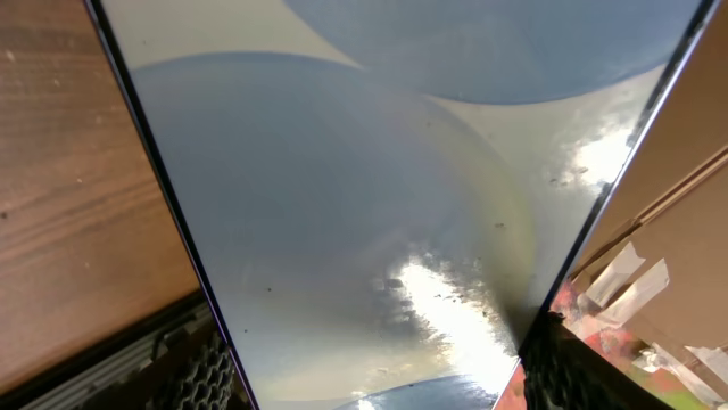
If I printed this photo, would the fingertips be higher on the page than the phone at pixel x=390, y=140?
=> No
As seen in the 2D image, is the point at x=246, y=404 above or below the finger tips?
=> Below
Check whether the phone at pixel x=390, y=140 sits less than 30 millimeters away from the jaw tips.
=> No
